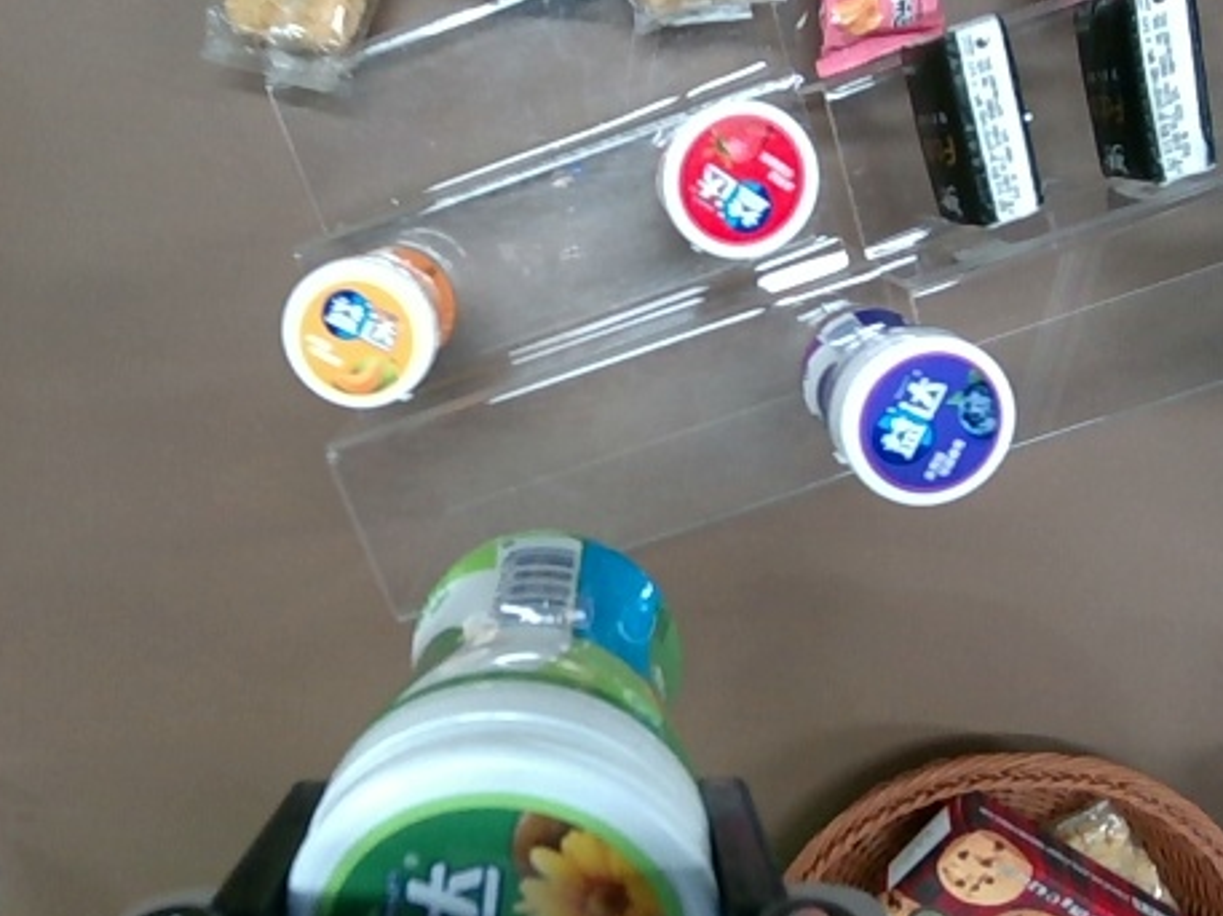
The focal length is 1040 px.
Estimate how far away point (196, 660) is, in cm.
59.9
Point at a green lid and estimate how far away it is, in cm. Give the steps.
Position in the image: (504, 909)
Endpoints: (311, 819), (707, 819)
Span in pixels = 707 - 311 = 396 px
Physical span ≈ 4.8 cm
Distance = focal length * physical span / span in pixels = 1040 * 4.8 / 396 = 12.6 cm
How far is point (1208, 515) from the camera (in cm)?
57.0
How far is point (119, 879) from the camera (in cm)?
63.9
